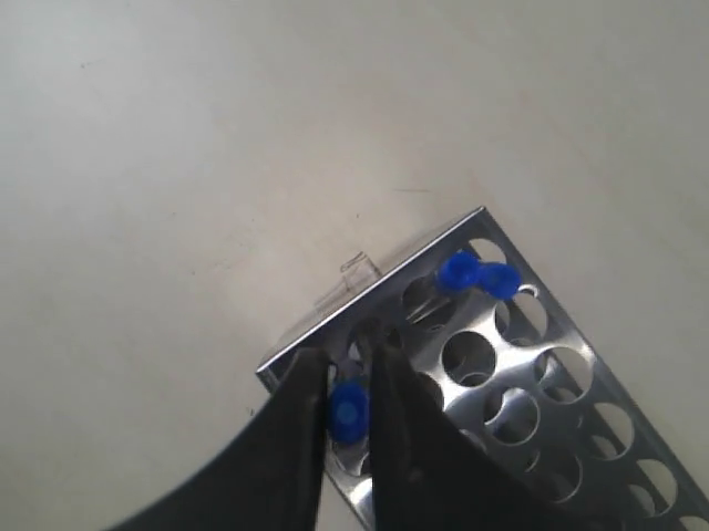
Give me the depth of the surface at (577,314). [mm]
299
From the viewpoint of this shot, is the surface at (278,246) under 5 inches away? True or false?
False.
